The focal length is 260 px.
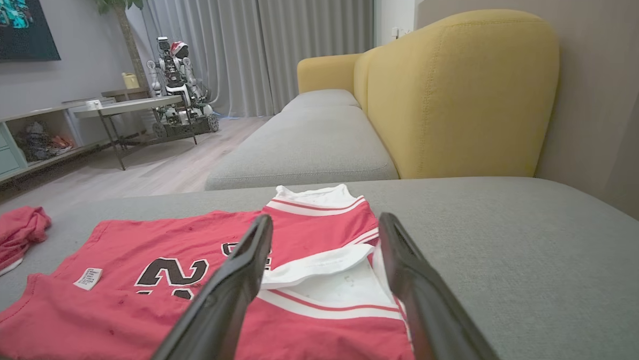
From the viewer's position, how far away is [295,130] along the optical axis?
1.034 metres

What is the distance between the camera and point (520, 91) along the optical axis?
528 millimetres

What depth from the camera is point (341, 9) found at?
310.1cm

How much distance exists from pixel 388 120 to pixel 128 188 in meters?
1.623

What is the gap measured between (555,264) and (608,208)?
0.219m

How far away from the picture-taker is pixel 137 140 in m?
2.548

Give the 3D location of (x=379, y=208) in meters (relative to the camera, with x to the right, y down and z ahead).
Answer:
(0.093, 0.044, 0.407)

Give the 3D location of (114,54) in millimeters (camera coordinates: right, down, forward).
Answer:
(-2154, -1313, 2718)

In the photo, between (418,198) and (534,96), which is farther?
(534,96)

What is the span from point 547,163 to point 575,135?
0.089 meters

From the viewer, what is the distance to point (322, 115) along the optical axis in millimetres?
1268

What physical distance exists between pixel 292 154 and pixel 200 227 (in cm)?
41.7

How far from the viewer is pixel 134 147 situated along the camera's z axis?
262.5cm

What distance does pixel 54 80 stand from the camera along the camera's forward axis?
214.6 cm

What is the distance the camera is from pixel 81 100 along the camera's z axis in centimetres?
226.1

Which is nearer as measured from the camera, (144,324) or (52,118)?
(144,324)

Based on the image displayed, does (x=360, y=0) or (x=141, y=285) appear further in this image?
(x=360, y=0)

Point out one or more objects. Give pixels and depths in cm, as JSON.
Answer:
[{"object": "thin-legged table", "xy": [128, 106], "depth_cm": 188.2}, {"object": "tall plant", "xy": [120, 6], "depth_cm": 252.4}, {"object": "mustard-yellow backrest", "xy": [460, 92], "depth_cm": 54.8}, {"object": "grey sofa seat", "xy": [514, 226], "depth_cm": 34.4}]
